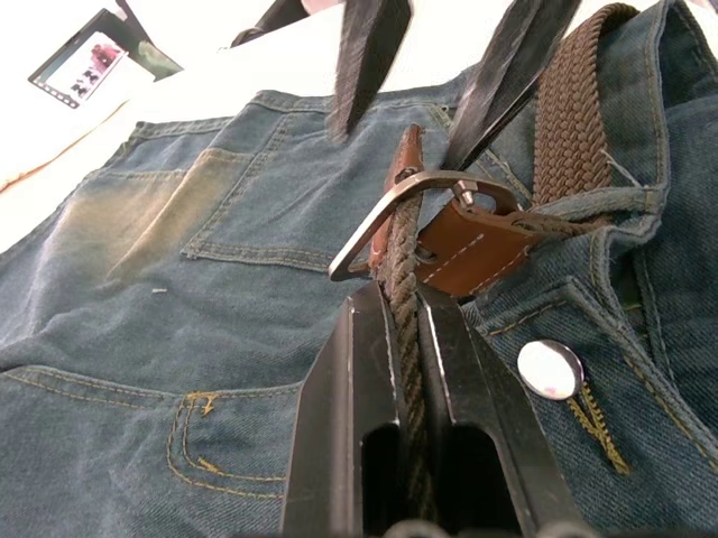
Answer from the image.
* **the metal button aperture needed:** 0.6 inches.
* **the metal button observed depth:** 4.5 inches.
